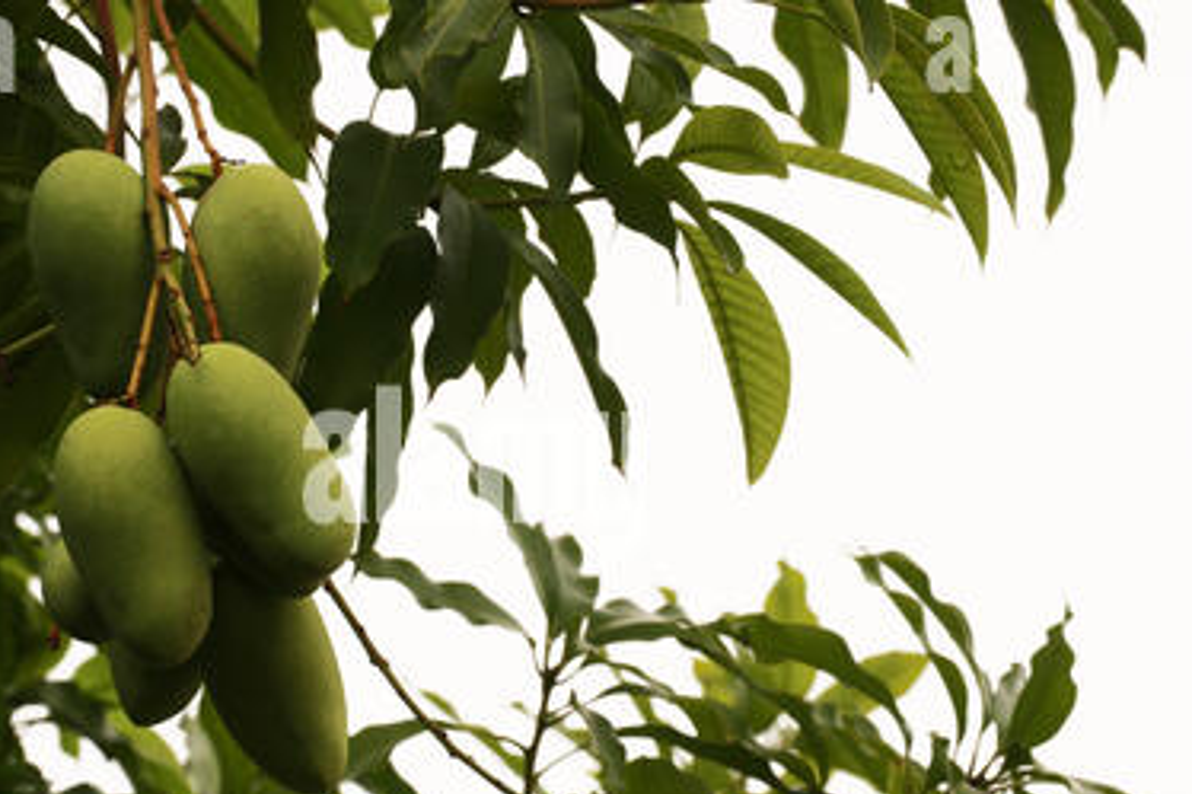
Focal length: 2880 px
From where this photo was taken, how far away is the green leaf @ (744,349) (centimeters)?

170.7 centimeters

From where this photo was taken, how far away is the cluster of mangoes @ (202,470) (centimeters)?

118.1 centimeters

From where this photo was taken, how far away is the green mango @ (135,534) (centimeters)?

116.4 centimeters

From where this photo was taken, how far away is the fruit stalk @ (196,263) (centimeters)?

121.8 centimeters

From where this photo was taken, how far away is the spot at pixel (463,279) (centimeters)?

146.1 centimeters

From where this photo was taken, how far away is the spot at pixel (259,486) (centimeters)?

116.9 centimeters

